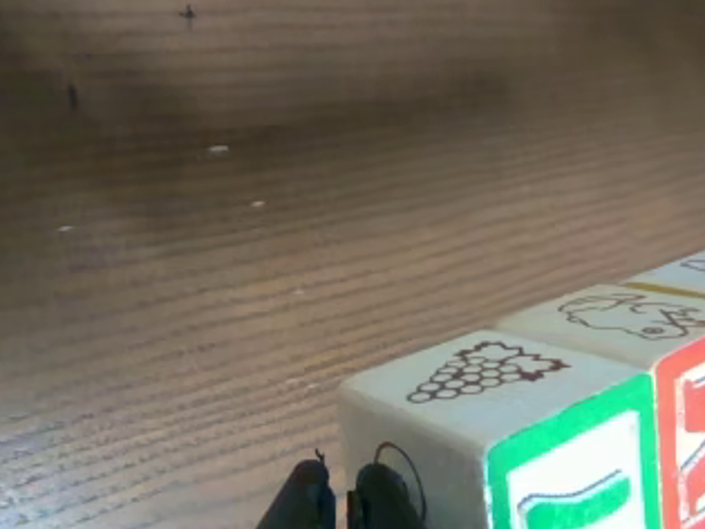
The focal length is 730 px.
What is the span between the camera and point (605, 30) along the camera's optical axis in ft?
0.965

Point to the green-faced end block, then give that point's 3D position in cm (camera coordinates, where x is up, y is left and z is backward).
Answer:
[565, 489], at (-2.7, -2.5, -8.7)

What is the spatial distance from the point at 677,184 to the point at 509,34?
0.377 ft

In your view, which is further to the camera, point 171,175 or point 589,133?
point 589,133

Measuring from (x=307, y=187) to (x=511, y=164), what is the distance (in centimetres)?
8.6

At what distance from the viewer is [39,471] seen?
0.161 meters

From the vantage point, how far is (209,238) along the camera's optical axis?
18.7 cm

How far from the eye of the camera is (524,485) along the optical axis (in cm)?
8.3

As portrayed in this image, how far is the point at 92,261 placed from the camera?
6.68 inches

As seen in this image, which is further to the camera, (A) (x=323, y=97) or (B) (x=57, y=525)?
(A) (x=323, y=97)

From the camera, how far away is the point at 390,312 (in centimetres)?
22.1

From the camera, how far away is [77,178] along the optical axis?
0.168m

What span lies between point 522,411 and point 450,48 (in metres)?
0.179

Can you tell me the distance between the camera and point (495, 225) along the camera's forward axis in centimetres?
25.0

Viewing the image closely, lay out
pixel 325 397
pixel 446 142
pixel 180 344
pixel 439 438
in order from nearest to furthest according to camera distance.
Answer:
pixel 439 438
pixel 180 344
pixel 325 397
pixel 446 142

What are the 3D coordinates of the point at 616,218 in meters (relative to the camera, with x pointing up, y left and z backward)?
(0.019, -0.106, -0.291)

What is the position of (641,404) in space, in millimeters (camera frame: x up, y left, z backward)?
(-18, -37, -94)

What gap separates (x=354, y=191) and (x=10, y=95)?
0.096m
